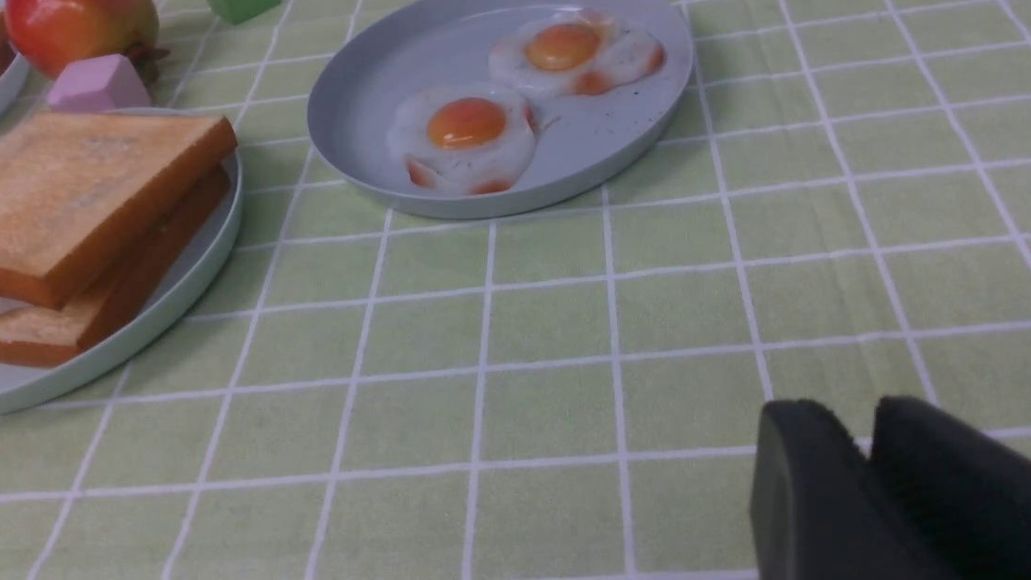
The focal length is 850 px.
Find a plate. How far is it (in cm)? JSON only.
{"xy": [419, 50], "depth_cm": 46.6}
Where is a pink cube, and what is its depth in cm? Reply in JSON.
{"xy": [100, 86], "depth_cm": 43.7}
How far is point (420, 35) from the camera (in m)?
0.472
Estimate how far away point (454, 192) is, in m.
0.367
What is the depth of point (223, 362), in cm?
32.9
